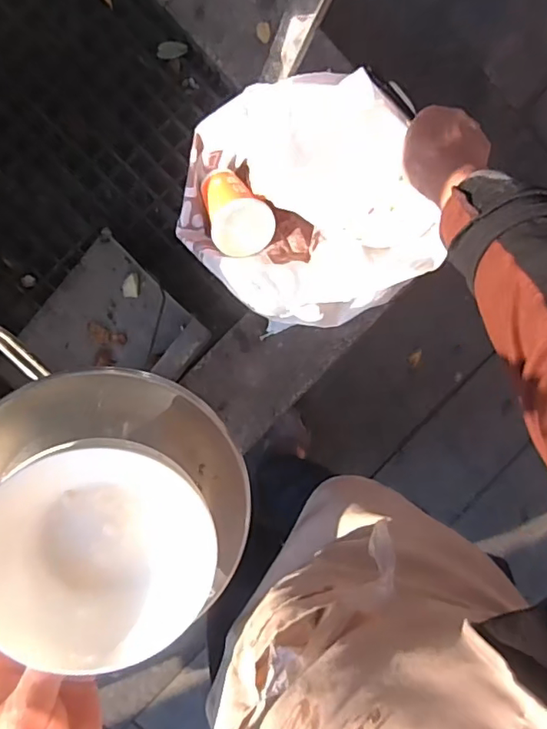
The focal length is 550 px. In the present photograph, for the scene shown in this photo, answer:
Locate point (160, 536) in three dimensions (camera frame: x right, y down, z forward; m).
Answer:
(-0.071, 0.111, 0.342)

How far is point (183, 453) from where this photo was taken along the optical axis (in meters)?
0.39

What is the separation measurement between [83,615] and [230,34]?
3.495ft

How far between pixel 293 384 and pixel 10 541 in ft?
2.69

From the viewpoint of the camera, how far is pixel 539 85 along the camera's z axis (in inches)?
51.12

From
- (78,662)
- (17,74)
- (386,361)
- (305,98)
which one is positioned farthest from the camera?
(386,361)

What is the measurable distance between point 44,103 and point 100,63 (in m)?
0.13

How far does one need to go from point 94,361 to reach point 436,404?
791mm

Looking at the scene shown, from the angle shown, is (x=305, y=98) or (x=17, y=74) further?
(x=17, y=74)

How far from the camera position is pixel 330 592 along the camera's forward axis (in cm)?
54.1

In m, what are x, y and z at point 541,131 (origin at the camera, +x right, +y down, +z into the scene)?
(0.663, -0.570, 1.379)

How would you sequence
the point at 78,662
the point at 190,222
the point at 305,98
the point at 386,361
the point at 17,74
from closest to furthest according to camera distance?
the point at 78,662 < the point at 305,98 < the point at 190,222 < the point at 17,74 < the point at 386,361

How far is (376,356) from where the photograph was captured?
1206 millimetres

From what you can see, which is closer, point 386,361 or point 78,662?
point 78,662

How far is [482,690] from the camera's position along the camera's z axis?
9.83 inches

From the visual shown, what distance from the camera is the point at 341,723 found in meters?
0.30

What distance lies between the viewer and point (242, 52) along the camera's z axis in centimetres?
106.7

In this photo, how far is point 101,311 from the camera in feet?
3.49

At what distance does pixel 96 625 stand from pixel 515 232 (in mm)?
389

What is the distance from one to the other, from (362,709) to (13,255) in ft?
3.31

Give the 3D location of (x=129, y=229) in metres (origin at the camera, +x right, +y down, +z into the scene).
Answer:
(-0.277, -0.255, 1.069)

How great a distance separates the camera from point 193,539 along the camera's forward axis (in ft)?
1.09
